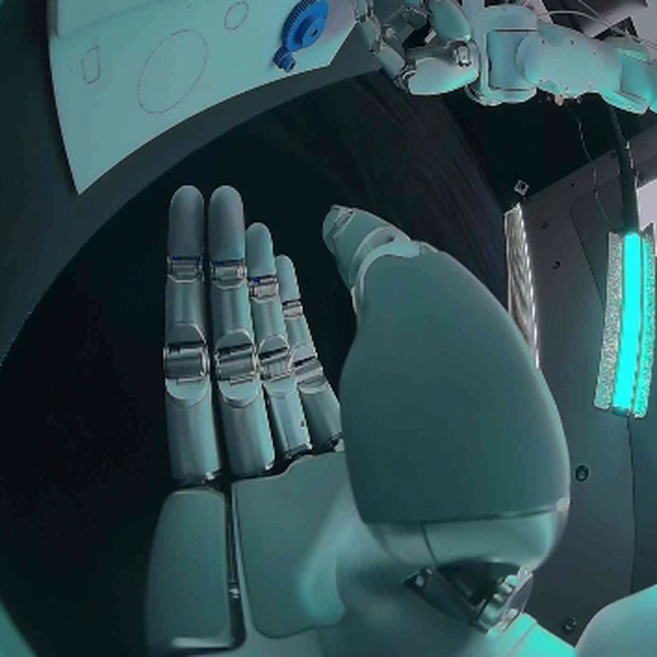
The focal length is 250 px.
The surface at (x=167, y=91) and the surface at (x=186, y=67) are 0.022 m apart.
The real-world distance between the surface at (x=270, y=75) and the surface at (x=546, y=305) is approximately 2.414 m.
The distance from the camera to the surface at (x=546, y=305) is 1.641 m.
Out of the surface at (x=288, y=62) and the surface at (x=186, y=67), the one further from the camera is the surface at (x=288, y=62).
Along the camera's viewing axis, the surface at (x=548, y=279) is 1.693 m out.
Between the surface at (x=544, y=273) and the surface at (x=167, y=91), the one lying at greater depth is the surface at (x=544, y=273).
